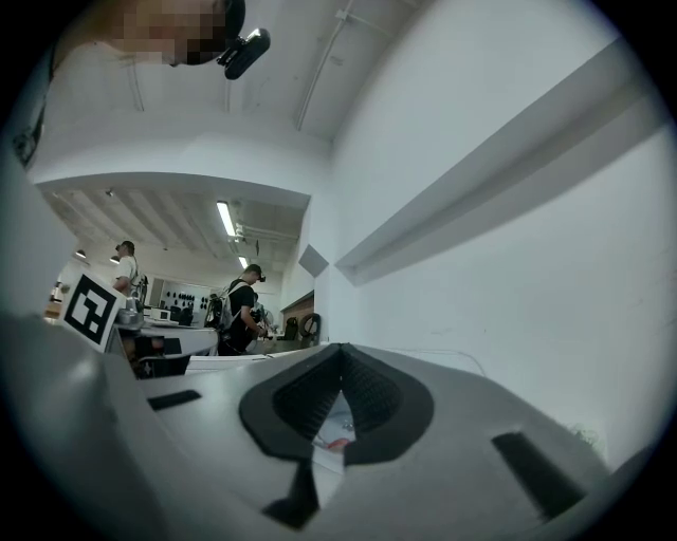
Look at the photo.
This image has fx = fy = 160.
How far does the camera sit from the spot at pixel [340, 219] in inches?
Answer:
43 in
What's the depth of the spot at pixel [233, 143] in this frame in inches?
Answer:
45 in
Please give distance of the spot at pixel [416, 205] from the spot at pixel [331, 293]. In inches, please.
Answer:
29 in
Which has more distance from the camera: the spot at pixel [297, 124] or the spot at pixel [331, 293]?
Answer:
The spot at pixel [297, 124]
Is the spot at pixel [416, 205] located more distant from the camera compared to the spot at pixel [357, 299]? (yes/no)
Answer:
No
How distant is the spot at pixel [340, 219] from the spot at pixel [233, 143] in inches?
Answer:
53 in
